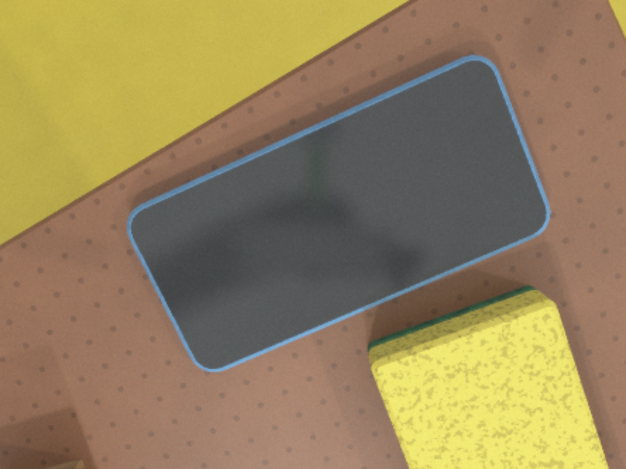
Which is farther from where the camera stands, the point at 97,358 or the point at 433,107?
the point at 97,358

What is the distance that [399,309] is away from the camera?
25.1 centimetres

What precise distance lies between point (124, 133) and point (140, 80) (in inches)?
3.35

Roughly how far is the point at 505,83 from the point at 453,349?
0.102 metres

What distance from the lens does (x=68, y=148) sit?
1000mm

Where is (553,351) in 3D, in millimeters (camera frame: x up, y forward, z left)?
(-43, 228, -88)

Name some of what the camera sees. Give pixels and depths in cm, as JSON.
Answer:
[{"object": "phone", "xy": [343, 216], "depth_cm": 23.7}, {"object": "sponge", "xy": [498, 434], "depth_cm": 23.4}]

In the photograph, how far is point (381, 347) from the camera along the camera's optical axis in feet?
0.795

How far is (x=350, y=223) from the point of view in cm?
23.7

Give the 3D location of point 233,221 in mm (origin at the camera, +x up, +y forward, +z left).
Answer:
(5, 238, 30)

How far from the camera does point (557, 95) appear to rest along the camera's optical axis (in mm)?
237

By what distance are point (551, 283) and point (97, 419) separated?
19.4cm

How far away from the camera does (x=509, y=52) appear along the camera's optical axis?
0.234m

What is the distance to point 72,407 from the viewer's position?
0.852 ft

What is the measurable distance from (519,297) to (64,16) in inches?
36.68

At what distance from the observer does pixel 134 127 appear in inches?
39.10
